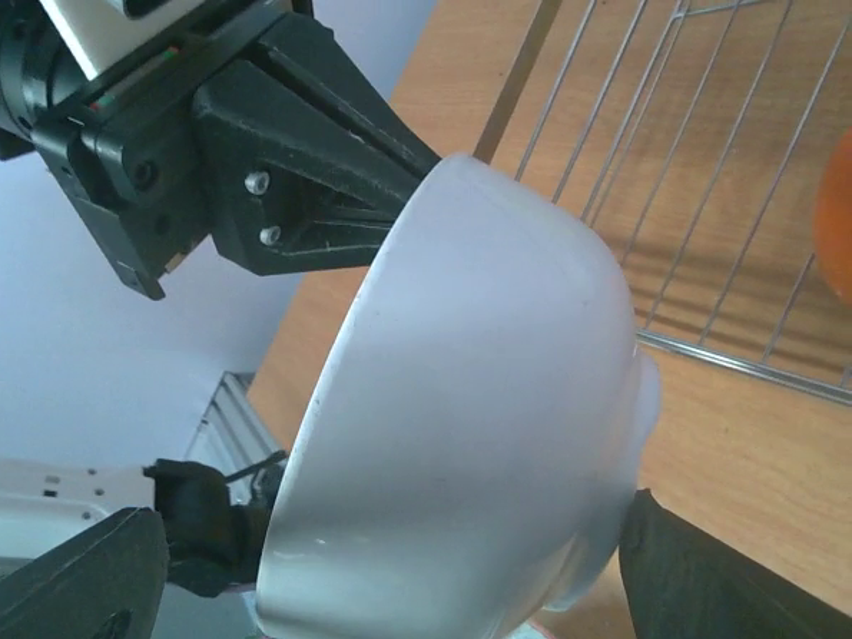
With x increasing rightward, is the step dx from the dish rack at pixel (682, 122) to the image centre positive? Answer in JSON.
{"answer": "no"}

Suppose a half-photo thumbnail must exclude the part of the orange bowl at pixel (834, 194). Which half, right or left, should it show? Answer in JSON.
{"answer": "left"}

